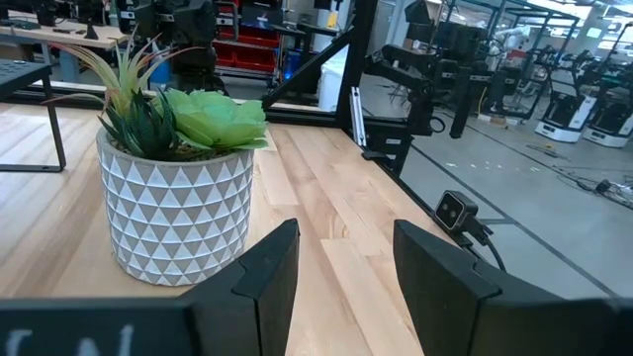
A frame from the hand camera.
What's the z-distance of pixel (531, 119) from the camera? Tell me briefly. The depth is 3.91 meters.
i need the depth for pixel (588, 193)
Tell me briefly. About 3.27 meters from the camera.
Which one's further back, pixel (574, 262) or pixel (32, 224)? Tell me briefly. It would be pixel (574, 262).
